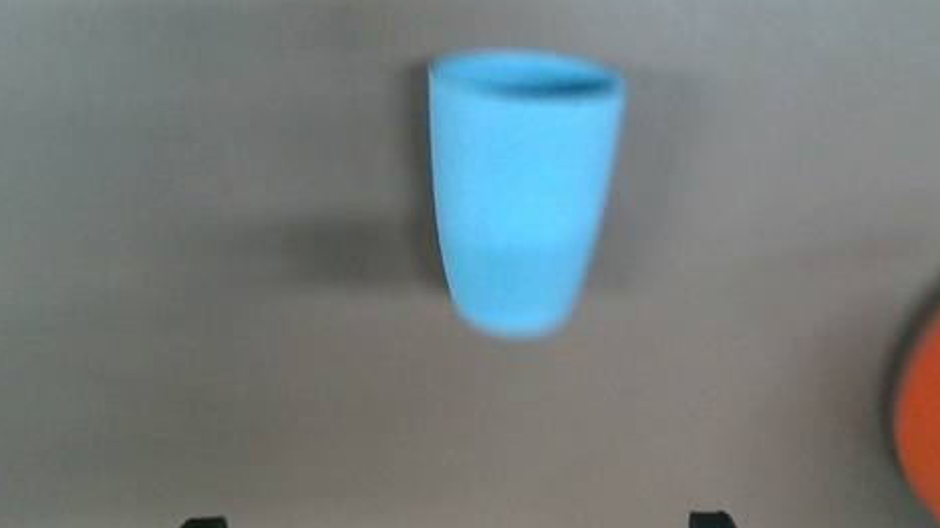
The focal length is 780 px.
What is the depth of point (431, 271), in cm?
37.2
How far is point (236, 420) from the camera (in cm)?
40.1
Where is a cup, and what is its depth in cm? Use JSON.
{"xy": [524, 188], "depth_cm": 29.5}
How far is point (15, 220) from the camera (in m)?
0.364
